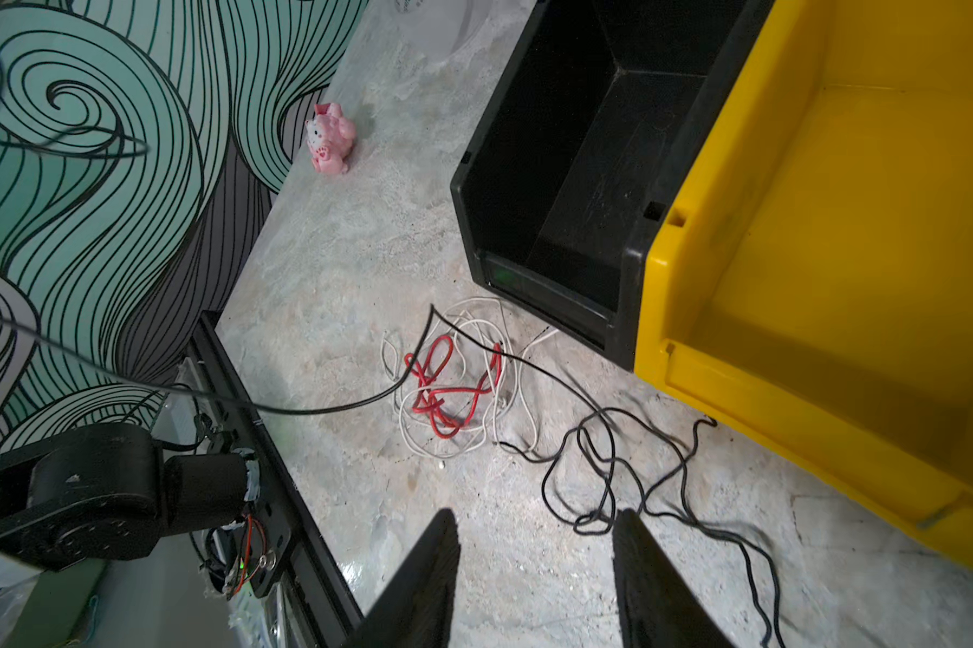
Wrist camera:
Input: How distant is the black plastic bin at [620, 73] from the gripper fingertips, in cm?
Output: Approx. 26.8 cm
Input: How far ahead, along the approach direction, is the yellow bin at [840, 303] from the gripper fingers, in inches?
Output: Approx. 3.4 in
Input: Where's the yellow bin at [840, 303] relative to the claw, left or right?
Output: Right
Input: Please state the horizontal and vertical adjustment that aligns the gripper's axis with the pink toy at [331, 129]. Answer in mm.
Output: 210 mm left and 82 mm up
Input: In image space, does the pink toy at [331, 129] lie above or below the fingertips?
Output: Above
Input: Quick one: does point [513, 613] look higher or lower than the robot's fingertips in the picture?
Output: Lower
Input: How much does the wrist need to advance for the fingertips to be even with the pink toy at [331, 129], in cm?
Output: Approx. 37.4 cm
